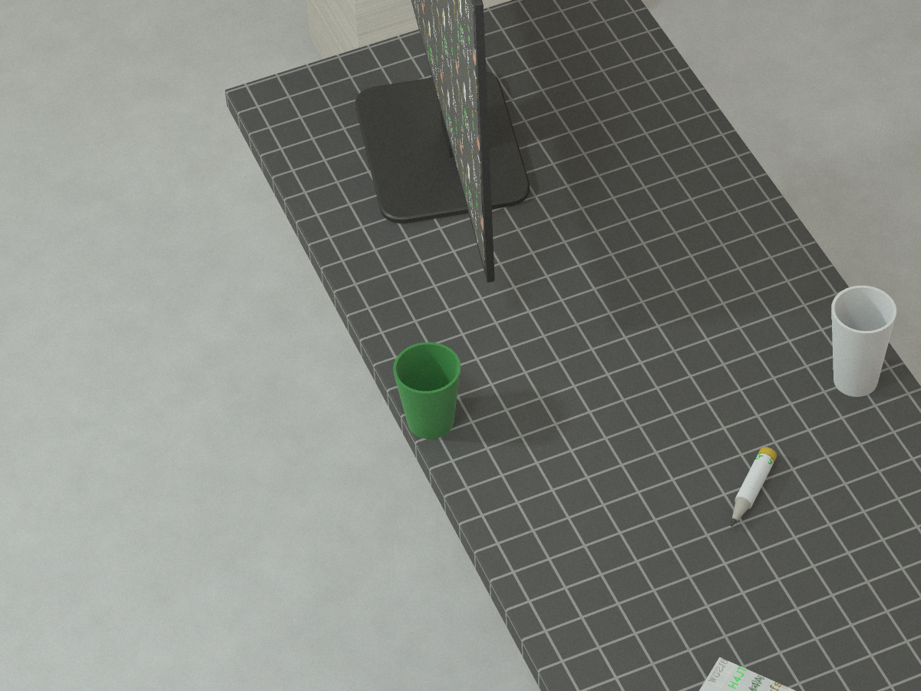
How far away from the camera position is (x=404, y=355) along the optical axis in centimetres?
264.5

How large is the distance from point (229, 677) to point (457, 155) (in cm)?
85.7

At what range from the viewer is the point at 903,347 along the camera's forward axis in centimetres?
360.1

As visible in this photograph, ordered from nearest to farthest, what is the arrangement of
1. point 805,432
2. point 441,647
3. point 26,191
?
point 805,432 → point 441,647 → point 26,191

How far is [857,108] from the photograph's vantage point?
3919 millimetres

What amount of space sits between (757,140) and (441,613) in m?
0.970

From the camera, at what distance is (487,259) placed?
104.71 inches

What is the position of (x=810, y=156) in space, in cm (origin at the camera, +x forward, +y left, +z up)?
(385.5, -52.0, 28.1)

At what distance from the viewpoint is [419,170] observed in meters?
2.922

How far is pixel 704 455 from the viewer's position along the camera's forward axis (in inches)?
104.29

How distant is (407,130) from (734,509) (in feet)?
2.135

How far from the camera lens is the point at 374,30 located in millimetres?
3770

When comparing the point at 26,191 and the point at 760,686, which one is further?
the point at 26,191

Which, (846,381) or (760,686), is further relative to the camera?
(846,381)

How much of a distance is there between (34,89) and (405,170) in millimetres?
1260

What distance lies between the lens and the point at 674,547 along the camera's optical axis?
257.4cm

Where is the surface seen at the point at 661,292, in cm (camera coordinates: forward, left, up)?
(280.0, -21.6, 5.8)
